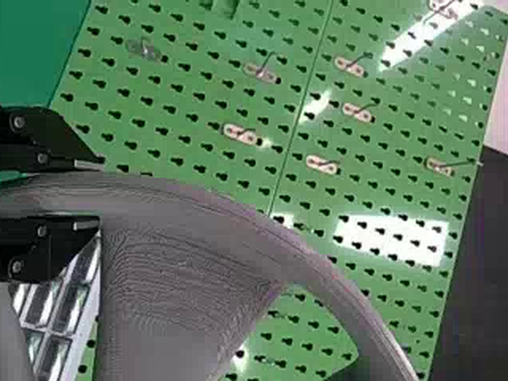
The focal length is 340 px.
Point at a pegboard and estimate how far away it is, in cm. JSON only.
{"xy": [148, 103], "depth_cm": 72.9}
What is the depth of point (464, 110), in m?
0.873
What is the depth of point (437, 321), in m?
0.821
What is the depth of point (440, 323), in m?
0.898
